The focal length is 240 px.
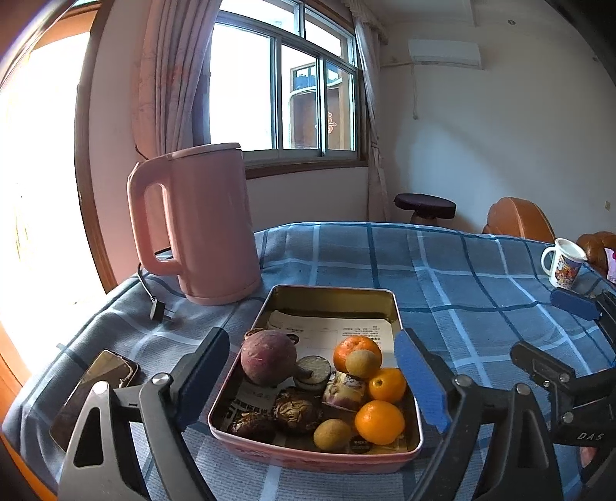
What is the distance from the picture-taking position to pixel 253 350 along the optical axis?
0.175 metres

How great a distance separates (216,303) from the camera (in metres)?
0.329

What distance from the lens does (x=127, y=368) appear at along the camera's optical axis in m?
0.193

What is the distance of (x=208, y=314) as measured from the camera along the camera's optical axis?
0.307 m

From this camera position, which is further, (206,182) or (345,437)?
(206,182)

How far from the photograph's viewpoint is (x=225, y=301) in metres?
0.332

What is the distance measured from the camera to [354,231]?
452 millimetres

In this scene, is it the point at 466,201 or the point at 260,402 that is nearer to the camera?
the point at 260,402

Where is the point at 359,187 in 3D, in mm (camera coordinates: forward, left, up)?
(2275, -503, 791)

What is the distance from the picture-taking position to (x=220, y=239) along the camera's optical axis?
0.310 m

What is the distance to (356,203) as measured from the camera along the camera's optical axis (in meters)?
2.293

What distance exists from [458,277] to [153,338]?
495mm

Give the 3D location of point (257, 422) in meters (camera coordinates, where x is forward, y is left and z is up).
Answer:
(0.137, 0.037, -0.110)

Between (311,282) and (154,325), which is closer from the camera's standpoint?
(154,325)

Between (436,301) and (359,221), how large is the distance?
2.221 m

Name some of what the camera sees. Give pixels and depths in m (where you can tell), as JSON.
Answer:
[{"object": "rough purple sweet potato", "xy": [268, 362], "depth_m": 0.170}, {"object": "cylindrical pink kettle", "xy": [208, 223], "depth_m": 0.293}, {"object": "rectangular metal tin", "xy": [393, 310]}]

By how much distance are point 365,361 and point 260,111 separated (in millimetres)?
1510

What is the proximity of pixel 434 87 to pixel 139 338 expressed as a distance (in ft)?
9.606
